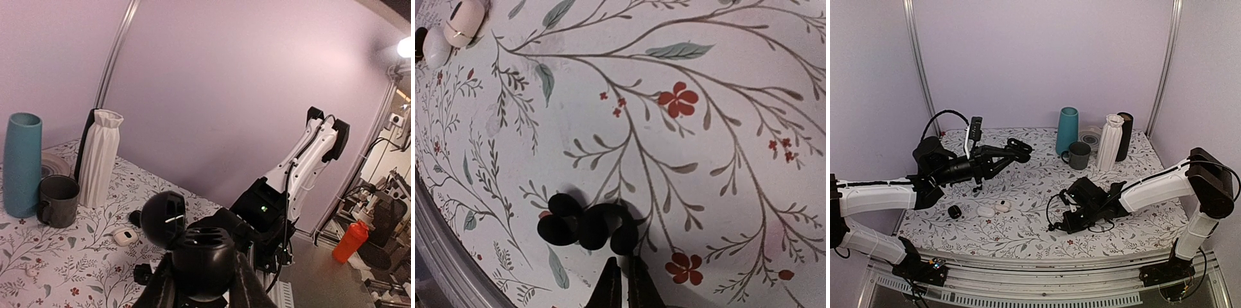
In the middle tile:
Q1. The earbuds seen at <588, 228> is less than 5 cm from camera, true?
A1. no

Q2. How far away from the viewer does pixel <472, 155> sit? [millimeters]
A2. 141 mm

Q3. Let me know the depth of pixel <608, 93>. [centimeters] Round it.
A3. 10 cm

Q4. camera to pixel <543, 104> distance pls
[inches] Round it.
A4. 4 in

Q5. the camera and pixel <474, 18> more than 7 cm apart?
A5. yes

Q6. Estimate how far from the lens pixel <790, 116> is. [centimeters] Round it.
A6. 7 cm

